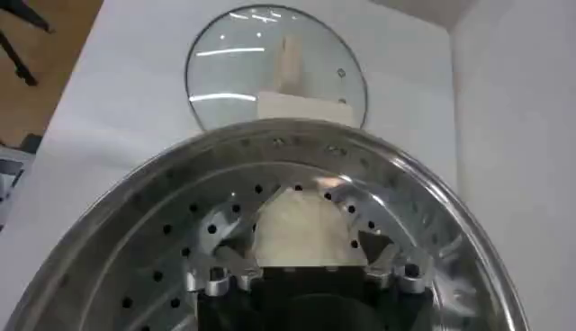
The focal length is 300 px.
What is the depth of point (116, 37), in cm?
41.3
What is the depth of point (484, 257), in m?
0.194
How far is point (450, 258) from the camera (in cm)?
20.7
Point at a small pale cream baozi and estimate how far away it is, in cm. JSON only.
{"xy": [301, 229], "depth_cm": 19.8}
